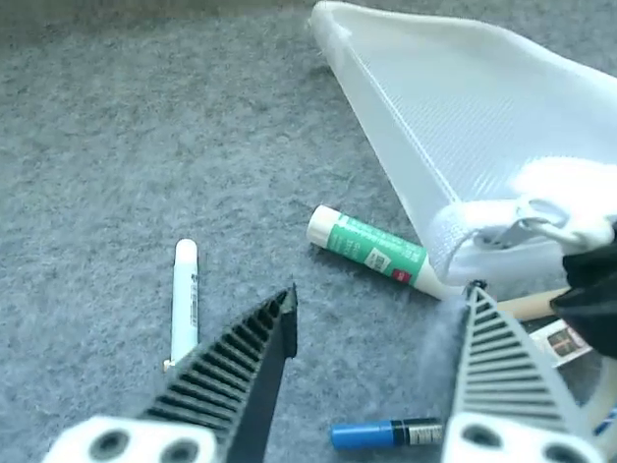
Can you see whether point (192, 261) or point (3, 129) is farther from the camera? Point (3, 129) lies farther out.
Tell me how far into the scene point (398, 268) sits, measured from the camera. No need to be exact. Roughly 0.21 m.
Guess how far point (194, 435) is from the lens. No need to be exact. 0.07 m.
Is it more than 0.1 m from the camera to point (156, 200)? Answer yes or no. Yes.
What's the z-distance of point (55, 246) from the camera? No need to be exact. It's roughly 0.24 m from the lens.
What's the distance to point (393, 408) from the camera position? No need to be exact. Maybe 0.20 m.
